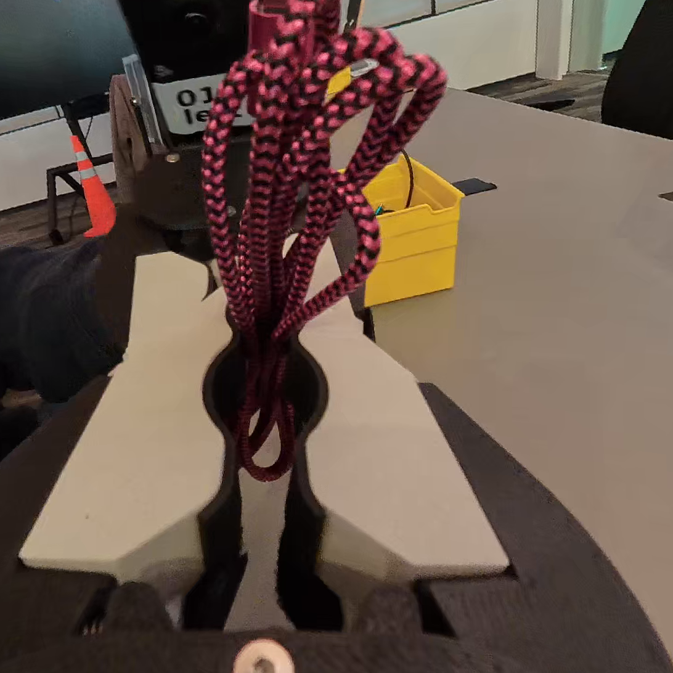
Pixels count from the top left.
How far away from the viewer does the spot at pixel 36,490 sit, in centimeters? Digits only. 6.6
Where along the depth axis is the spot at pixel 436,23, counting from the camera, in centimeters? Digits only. 473.7
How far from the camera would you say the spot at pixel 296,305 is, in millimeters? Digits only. 110
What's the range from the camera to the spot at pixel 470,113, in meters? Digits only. 1.335
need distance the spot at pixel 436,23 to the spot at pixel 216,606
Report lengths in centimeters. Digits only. 548.3
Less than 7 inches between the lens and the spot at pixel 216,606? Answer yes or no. no
